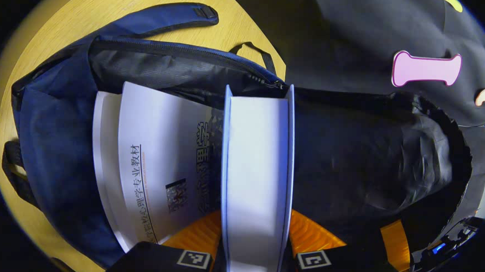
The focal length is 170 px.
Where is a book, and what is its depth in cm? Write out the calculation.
Position in the image: (256, 165)
Edge pixels: (221, 193), (291, 195)
Size in the image = sqrt((291 - 221)^2 + (195 - 193)^2) = 70 px
Actual size ≈ 4.2 cm
Depth = focal length * actual size / size in the image = 170 * 4.2 / 70 = 10.2 cm
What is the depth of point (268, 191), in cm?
9.9
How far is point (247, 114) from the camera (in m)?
0.105
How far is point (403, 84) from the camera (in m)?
0.385
